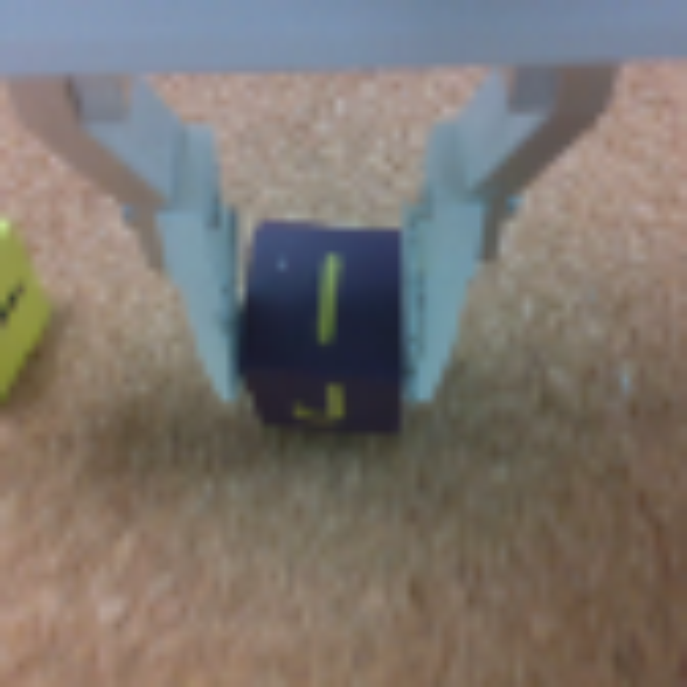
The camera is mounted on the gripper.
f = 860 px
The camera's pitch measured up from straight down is 37°.
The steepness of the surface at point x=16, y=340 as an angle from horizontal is 88°.
